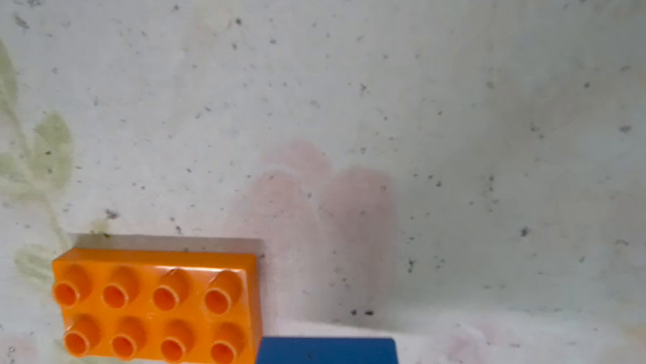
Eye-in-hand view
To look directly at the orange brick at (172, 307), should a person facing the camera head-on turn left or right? Right
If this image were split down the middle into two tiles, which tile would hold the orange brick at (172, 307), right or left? Left
